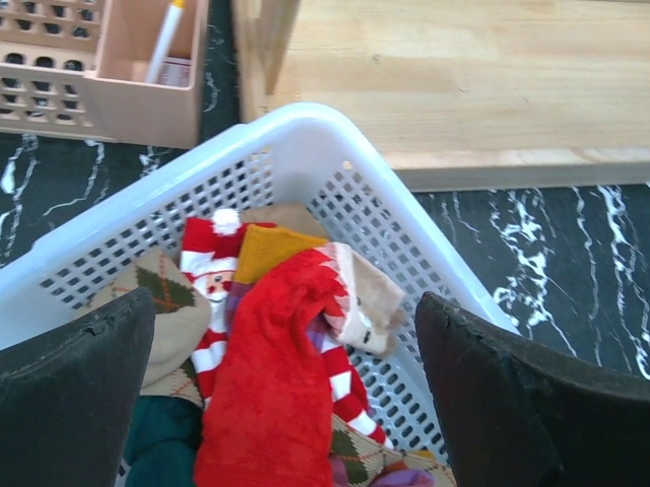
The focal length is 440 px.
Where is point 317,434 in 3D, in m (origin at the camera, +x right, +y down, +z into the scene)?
(-0.005, 0.115, 0.263)

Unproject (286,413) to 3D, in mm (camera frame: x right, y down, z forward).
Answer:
(-23, 101, 258)

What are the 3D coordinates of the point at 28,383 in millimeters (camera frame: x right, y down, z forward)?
(-53, 25, 73)

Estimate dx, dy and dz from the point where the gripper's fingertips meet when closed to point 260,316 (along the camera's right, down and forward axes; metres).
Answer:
(-0.027, 0.026, 0.124)

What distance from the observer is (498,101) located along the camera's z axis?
453mm

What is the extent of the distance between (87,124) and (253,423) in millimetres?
259

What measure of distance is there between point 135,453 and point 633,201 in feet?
1.653

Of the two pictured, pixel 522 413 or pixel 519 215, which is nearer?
pixel 522 413

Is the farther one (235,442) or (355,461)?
(355,461)

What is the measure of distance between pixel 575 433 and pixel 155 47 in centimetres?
35.0

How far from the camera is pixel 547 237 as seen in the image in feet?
1.414

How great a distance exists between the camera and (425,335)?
0.142 m

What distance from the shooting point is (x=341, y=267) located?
0.317 m

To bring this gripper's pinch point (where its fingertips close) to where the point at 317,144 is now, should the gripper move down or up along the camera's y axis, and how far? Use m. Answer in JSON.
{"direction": "up", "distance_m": 0.086}

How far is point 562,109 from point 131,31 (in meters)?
0.419

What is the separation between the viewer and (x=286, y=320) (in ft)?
0.907

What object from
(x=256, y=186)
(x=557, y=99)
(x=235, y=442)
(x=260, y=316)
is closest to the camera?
(x=235, y=442)

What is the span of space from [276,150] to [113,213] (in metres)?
0.112

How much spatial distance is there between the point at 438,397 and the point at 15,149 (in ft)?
1.211

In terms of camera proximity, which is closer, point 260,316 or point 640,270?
point 260,316

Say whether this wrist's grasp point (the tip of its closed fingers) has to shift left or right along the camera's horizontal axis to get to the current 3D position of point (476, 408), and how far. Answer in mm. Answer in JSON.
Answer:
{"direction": "right", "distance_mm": 49}

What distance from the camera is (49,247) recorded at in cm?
22.4

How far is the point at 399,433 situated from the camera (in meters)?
0.343

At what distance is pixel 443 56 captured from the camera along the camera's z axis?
17.78 inches

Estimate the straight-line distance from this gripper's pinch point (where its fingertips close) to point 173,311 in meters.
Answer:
0.134

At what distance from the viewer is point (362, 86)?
0.419 meters

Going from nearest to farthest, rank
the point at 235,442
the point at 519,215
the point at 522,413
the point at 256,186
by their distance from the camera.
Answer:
the point at 522,413 → the point at 235,442 → the point at 256,186 → the point at 519,215
